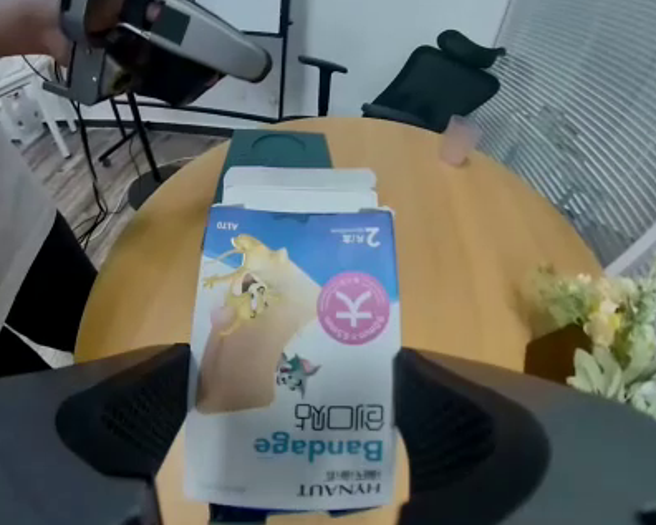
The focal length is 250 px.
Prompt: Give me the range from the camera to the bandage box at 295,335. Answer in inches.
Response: It's 3.6 in away.

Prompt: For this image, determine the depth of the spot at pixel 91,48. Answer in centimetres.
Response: Maybe 8.4 cm.

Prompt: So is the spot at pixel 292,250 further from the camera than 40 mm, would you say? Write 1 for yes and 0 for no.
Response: 1

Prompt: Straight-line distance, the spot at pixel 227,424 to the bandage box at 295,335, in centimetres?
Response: Roughly 4.2 cm.

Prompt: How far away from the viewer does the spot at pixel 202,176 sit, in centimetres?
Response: Depth: 36.4 cm.

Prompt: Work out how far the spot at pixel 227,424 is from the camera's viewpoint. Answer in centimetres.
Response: Somewhere near 8.0 cm.

